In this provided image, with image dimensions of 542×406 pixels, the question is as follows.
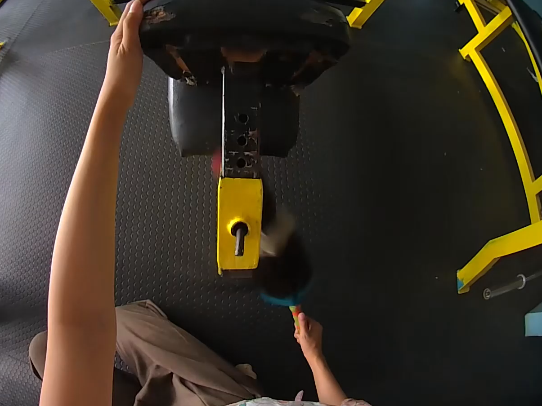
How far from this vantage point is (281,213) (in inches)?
20.08

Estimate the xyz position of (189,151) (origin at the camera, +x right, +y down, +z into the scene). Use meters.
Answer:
(-0.151, -0.097, 0.498)

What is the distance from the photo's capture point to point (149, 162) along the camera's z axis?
32.22 inches

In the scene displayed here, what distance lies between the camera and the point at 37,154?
0.771 m

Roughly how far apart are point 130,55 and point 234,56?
0.136m

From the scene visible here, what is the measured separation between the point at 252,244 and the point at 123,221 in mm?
544

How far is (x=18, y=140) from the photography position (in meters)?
0.776

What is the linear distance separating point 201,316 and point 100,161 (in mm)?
623

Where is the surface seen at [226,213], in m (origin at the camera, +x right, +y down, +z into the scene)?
(-0.059, 0.014, 0.371)

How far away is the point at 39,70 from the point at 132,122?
776 mm

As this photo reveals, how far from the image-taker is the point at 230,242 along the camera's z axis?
38.1cm

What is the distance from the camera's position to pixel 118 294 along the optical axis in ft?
2.255

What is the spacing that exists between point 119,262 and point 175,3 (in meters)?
0.722

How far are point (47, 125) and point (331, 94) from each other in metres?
1.165

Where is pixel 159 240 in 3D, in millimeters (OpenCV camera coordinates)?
(-317, 112, 753)

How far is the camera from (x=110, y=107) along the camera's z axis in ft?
0.704

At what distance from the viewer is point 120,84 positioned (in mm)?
217

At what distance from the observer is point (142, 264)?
2.363 feet
